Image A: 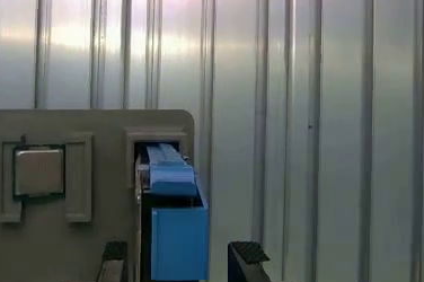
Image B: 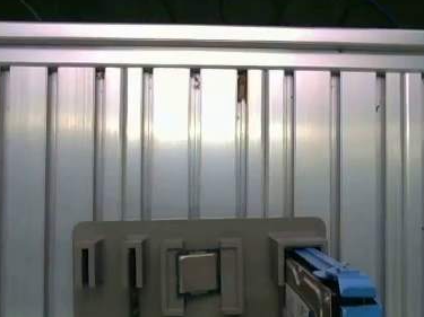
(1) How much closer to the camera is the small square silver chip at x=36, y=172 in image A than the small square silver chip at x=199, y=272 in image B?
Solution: 5.7 cm
